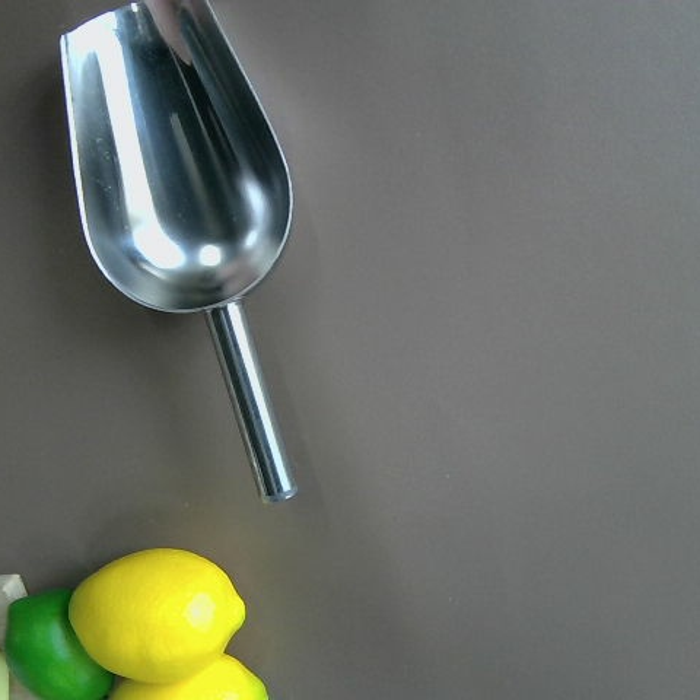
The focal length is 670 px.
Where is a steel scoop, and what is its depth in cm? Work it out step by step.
Position in the image: (174, 162)
Edge pixels: (98, 268), (286, 239)
Apparent size = √((286 − 98)² + (268 − 239)²) = 190 px
True size ≈ 8.7 cm
Distance = focal length × true size ÷ apparent size = 670 × 8.7 ÷ 190 = 30.7 cm
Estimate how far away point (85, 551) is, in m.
0.394
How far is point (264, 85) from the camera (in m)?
0.325
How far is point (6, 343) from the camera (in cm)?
36.5
